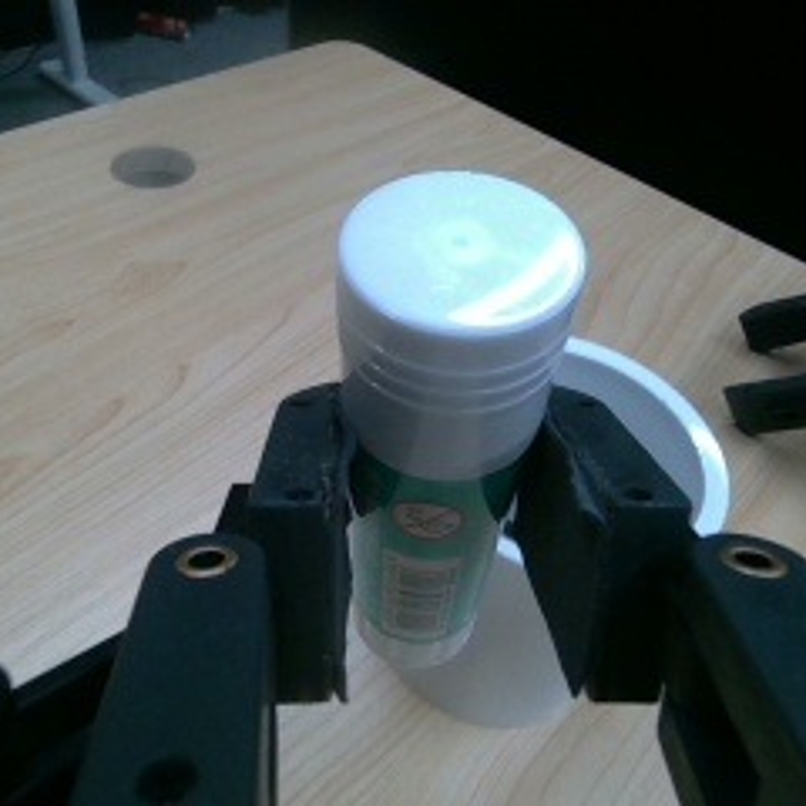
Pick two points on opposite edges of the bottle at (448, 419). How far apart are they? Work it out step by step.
Real size ~ 2.3 cm
Endpoints: (347, 419), (542, 419)
Size in pixels = 542 - 347 = 195 px
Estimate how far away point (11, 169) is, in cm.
42.1
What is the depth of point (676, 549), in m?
0.074
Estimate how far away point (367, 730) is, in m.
0.229
